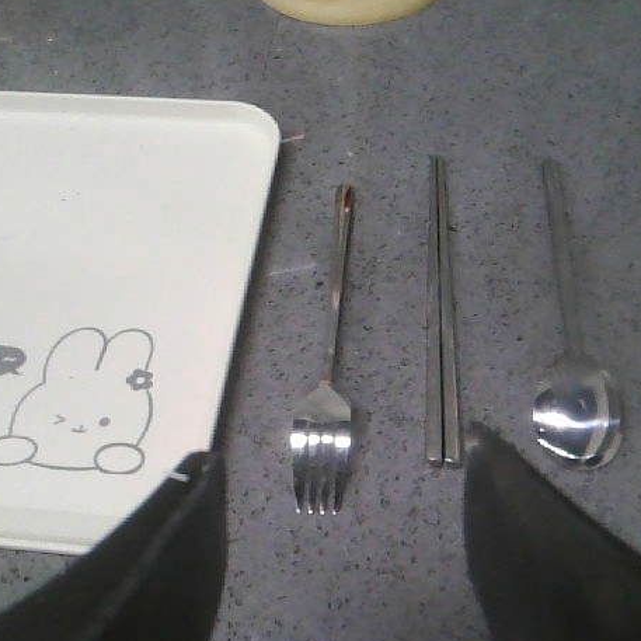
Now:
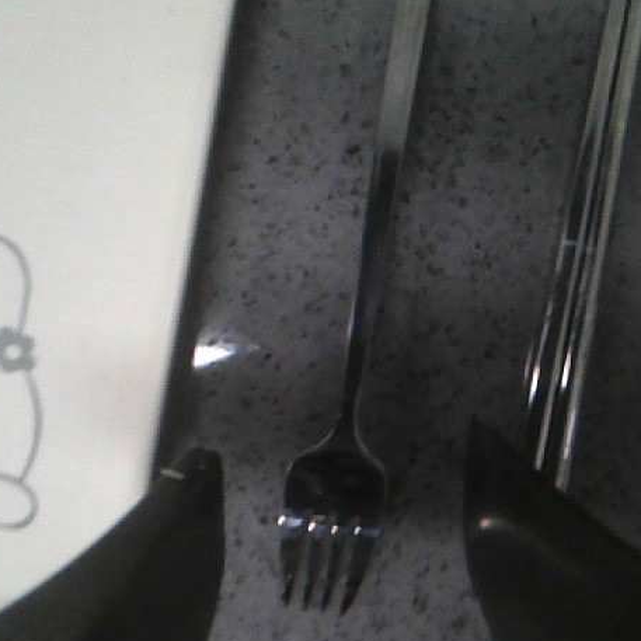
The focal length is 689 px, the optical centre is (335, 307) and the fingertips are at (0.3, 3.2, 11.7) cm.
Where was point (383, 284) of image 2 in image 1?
[341, 333]
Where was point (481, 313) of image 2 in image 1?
[395, 344]
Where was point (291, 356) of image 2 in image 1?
[293, 373]
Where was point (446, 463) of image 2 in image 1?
[389, 419]
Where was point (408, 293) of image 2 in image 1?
[355, 339]
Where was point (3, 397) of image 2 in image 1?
[132, 403]
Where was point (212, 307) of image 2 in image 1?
[250, 354]
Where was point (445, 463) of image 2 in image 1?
[388, 419]
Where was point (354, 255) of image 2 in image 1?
[324, 326]
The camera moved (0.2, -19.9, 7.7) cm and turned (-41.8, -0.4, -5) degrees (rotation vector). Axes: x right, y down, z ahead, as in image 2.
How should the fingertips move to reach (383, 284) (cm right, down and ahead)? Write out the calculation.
In image 1: (341, 333)
Lens distortion: small
With the camera's turn undone = (341, 333) rotated by (41.8, 0.4, 5) degrees = (373, -262)
Shift in y = -262 - 284 = -546 px
Pixels from centre = -262 - 307 = -569 px
Depth = (focal length * move down - pixels from centre * move ahead) / shift = (689 * (-19.9) - (-569) * 7.7) / (-546) = (-13711.1 - (-4381.3)) / (-546) = -9329.8 / (-546) = 17.1 cm
Right of the camera = (x - centre x) * depth / focal length = (383 - 335) * 17.1 / 689 = 1.2 cm
Down from the camera = (y - centre y) * depth / focal length = (284 - 307) * 17.1 / 689 = -0.6 cm
From the fingertips = (right, down, depth) - fingertips = (1.2, -0.6, 17.1) - (0.3, 3.2, 11.7) = (0.9, -3.8, 5.4) cm
Is that point where the fingertips would close? no
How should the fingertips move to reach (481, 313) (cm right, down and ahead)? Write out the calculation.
In image 1: (395, 344)
Lens distortion: small
With the camera's turn undone = (395, 344) rotated by (41.8, 0.4, 5) degrees = (440, -237)
Shift in y = -237 - 313 = -550 px
Pixels from centre = -237 - 307 = -544 px
Depth = (focal length * move down - pixels from centre * move ahead) / shift = (689 * (-19.9) - (-544) * 7.7) / (-550) = (-13711.1 - (-4188.8)) / (-550) = -9522.3 / (-550) = 17.3 cm
Right of the camera = (x - centre x) * depth / focal length = (481 - 335) * 17.3 / 689 = 3.7 cm
Down from the camera = (y - centre y) * depth / focal length = (313 - 307) * 17.3 / 689 = 0.2 cm
From the fingertips = (right, down, depth) - fingertips = (3.7, 0.2, 17.3) - (0.3, 3.2, 11.7) = (3.4, -3.0, 5.6) cm
Is that point where the fingertips would close? no
